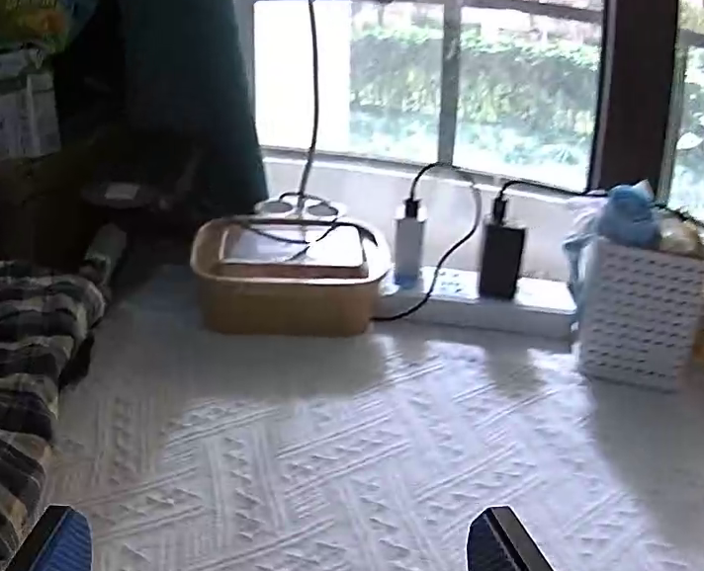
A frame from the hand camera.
What's the distance from my viewpoint to the point at column 593, row 544? In centimetres, please. -> Around 30 cm.
I'd like to know the distance between the point at column 94, row 5 and the point at column 437, row 531. In centimetres, please. -> Looks like 58 cm.
quick q: the point at column 437, row 531 under 10 cm from the cam? -> No
